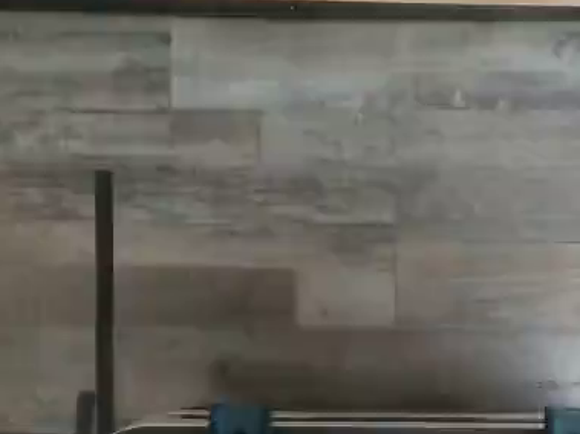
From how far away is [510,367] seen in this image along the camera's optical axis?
96.0cm

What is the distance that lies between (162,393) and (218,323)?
96 mm

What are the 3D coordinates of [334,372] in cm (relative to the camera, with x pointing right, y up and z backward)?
(4.7, -16.6, -97.3)

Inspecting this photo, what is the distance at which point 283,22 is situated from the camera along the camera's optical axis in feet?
3.34

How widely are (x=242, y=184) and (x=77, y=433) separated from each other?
0.32 meters

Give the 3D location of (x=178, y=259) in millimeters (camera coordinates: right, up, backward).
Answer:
(-120, -46, -1000)

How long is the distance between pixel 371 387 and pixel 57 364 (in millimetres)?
338

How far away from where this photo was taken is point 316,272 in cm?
98.6

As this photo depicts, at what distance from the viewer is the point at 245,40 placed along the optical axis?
3.342 feet

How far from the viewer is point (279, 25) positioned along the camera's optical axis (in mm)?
1018

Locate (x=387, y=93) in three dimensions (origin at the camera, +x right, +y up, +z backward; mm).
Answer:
(106, 132, -1000)

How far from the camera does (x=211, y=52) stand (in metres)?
1.02

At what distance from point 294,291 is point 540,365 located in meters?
0.27

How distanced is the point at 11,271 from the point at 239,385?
10.82 inches

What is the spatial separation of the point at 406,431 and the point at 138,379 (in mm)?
419

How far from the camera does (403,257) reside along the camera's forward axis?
3.214ft

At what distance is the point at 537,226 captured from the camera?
974 millimetres

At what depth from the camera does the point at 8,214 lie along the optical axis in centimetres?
101.8
